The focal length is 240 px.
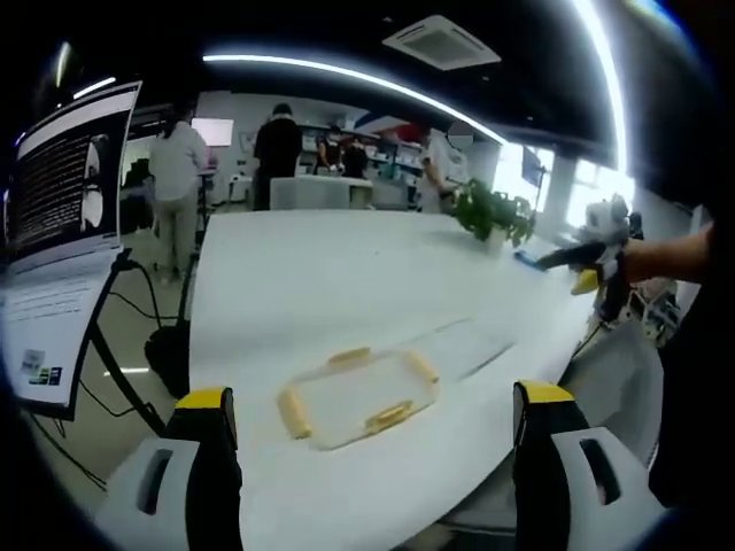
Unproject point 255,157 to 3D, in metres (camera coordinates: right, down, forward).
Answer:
(-1.216, -1.197, 2.058)

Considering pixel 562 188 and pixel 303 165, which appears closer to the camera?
pixel 562 188

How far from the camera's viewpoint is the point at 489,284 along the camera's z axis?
0.669m

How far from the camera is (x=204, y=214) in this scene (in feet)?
8.568

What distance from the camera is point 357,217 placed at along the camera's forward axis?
3.819ft

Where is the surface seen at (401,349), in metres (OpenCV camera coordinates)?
(0.042, 0.118, 0.374)

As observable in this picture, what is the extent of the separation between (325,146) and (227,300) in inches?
165.86

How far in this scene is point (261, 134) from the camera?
75.43 inches

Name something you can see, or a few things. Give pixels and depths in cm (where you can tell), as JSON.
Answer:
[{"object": "potted plant", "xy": [488, 212], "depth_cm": 90.9}, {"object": "white table", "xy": [310, 287], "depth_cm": 50.3}, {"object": "stand", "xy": [57, 195]}]

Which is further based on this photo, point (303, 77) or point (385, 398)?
point (303, 77)

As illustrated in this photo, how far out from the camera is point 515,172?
4234 millimetres

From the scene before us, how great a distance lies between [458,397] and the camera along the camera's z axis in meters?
0.293

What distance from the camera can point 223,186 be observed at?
3677 mm

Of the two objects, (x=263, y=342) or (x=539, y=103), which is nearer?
(x=263, y=342)

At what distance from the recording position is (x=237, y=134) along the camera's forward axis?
3.528m

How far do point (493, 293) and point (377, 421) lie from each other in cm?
51.5

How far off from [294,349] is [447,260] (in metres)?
0.616

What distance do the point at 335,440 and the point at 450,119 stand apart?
6303 mm
